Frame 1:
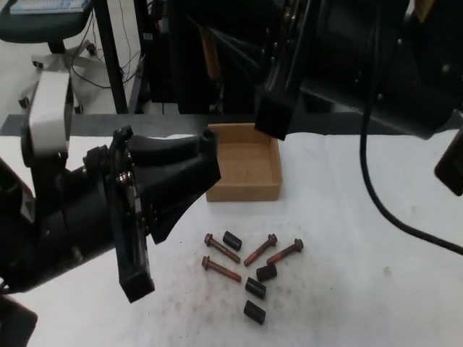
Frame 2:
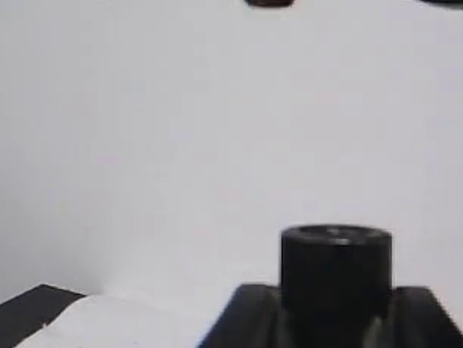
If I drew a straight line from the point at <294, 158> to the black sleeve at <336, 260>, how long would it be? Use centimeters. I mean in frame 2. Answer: 65 cm
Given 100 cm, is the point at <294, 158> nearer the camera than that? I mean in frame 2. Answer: Yes
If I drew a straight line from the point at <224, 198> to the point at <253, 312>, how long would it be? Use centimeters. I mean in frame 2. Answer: 68 cm
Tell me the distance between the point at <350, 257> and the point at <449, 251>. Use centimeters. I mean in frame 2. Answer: 65 cm
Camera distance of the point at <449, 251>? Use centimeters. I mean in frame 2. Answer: 72 cm
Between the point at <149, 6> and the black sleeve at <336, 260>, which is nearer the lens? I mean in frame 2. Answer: The black sleeve at <336, 260>
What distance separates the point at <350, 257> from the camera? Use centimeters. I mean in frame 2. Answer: 10 cm
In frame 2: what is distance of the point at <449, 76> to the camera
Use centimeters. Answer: 67 cm
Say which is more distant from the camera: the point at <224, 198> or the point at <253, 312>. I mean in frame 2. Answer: The point at <224, 198>
